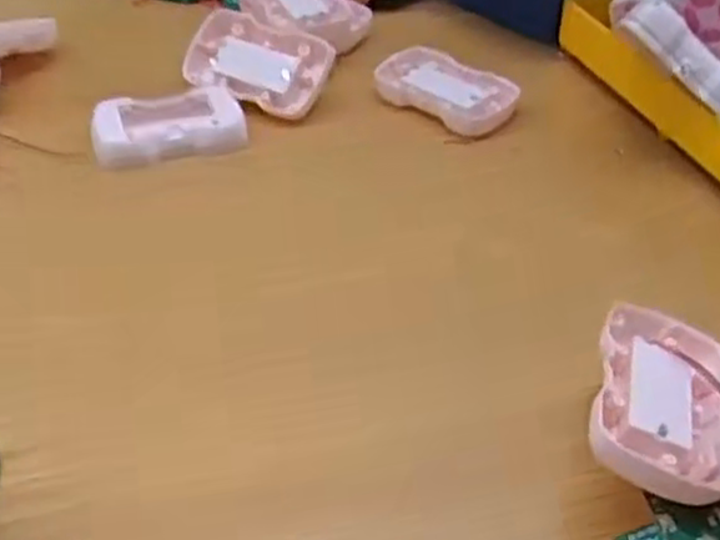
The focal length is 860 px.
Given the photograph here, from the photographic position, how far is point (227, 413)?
0.379 metres

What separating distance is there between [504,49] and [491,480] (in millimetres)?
352

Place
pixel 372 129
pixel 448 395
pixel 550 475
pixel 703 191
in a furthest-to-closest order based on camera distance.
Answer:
pixel 372 129
pixel 703 191
pixel 448 395
pixel 550 475

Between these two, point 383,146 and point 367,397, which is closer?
point 367,397

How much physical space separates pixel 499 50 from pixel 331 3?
12.1 cm

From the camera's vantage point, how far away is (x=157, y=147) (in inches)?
19.29

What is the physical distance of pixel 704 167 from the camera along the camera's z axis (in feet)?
1.602

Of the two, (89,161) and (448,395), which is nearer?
(448,395)

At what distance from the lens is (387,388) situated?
0.384 metres

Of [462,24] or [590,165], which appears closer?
[590,165]

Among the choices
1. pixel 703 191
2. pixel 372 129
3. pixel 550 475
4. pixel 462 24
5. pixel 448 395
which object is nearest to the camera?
pixel 550 475

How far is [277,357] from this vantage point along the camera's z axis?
40.0 centimetres

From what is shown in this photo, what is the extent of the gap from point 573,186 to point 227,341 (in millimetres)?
221

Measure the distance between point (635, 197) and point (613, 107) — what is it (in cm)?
8.7

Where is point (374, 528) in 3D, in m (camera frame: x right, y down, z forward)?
(0.006, 0.103, 0.338)

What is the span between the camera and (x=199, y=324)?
0.416m

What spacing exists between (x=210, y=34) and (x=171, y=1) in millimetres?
108

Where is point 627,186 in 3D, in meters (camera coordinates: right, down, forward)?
(0.153, -0.048, 0.489)

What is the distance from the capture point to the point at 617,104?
0.549 metres

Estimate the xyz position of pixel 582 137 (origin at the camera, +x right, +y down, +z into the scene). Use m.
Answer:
(0.135, -0.080, 0.520)

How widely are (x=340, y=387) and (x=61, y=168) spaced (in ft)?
0.718

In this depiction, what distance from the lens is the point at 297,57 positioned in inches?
21.11

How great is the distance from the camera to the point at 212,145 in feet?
1.627
